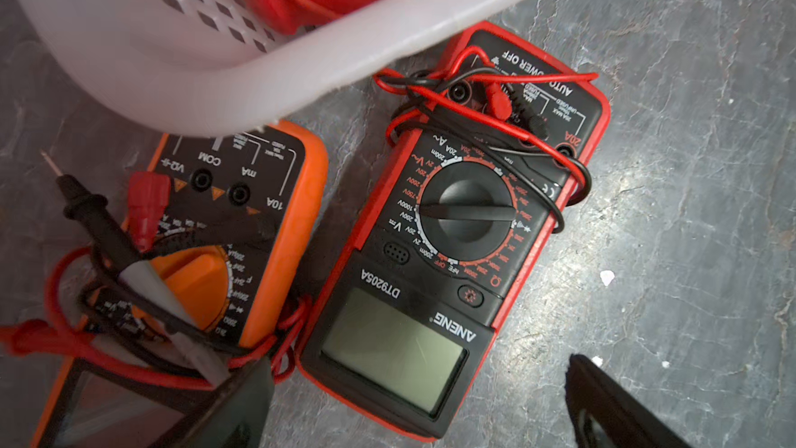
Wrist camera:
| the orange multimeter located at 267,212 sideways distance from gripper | 6.6 cm left |
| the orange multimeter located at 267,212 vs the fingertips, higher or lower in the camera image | higher |
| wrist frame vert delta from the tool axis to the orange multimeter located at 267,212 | 2.2 cm up |
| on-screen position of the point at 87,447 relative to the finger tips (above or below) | below |
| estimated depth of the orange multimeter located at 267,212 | 13.6 cm |
